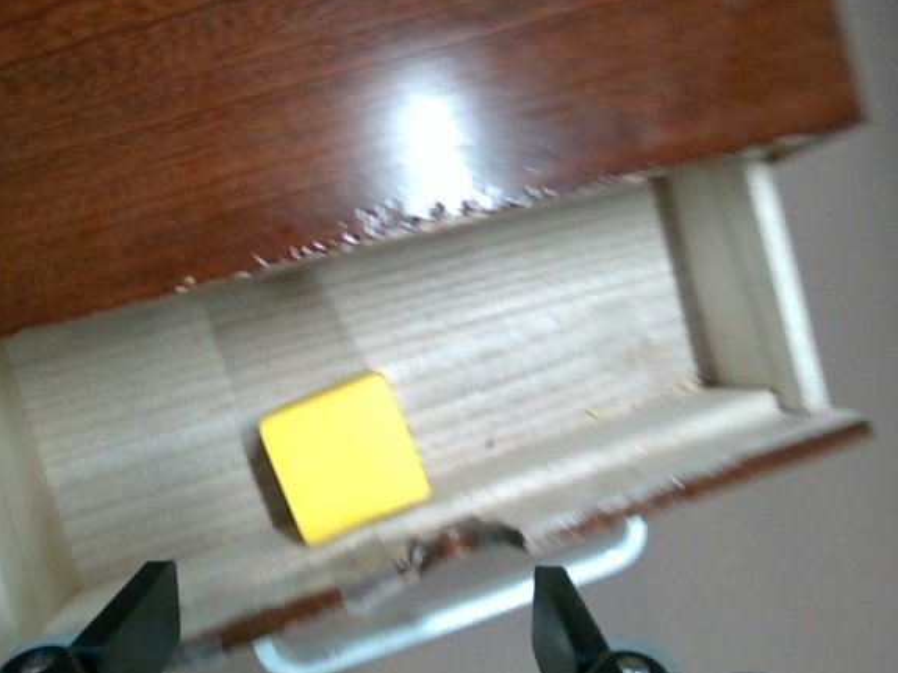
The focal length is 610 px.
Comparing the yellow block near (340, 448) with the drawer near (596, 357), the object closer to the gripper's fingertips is the yellow block.
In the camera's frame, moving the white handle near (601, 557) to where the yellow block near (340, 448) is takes 11 centimeters to the left, 5 centimeters up and 4 centimeters back.
